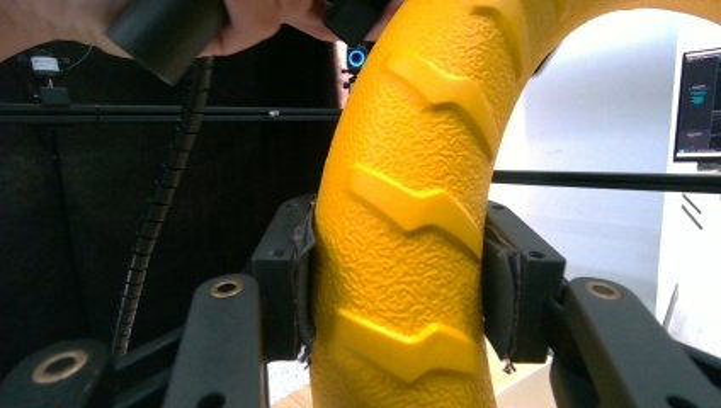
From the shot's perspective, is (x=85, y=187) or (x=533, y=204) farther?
(x=533, y=204)

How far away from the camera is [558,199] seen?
4.961 ft

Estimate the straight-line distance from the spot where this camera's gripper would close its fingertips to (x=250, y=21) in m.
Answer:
0.09

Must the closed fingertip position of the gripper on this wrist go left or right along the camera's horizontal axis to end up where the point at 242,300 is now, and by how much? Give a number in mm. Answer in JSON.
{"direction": "left", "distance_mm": 29}

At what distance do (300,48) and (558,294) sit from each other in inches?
51.41

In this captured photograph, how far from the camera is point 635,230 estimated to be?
1.35 metres

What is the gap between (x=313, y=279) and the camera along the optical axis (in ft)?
0.26

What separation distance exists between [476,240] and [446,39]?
40 millimetres

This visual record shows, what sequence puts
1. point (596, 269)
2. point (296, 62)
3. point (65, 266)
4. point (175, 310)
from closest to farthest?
point (65, 266)
point (175, 310)
point (296, 62)
point (596, 269)

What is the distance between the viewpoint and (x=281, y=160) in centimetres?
123.6

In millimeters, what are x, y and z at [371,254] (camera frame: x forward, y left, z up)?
(71, -2, -10)

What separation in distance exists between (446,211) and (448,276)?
0.041 feet

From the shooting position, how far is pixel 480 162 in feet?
0.24

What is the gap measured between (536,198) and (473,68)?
1.67 meters

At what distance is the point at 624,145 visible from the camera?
1330 mm

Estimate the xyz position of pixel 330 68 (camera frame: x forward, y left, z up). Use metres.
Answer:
(1.330, 0.105, 0.485)

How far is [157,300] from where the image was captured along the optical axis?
3.383 feet

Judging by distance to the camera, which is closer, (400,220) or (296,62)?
(400,220)

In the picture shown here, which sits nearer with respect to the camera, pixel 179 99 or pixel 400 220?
pixel 400 220

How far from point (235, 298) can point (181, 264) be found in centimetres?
112.3

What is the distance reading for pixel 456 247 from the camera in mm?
72

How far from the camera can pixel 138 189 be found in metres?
0.99

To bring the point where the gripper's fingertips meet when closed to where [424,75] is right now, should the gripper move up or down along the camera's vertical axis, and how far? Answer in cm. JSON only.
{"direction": "up", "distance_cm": 3.1}

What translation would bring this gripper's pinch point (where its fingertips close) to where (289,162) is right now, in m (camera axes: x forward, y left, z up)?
(1.151, 0.247, 0.147)

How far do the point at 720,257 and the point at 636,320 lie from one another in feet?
10.09

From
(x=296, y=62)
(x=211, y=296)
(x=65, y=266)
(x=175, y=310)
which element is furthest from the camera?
(x=296, y=62)

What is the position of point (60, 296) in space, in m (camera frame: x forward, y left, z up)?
(0.899, 0.734, -0.229)
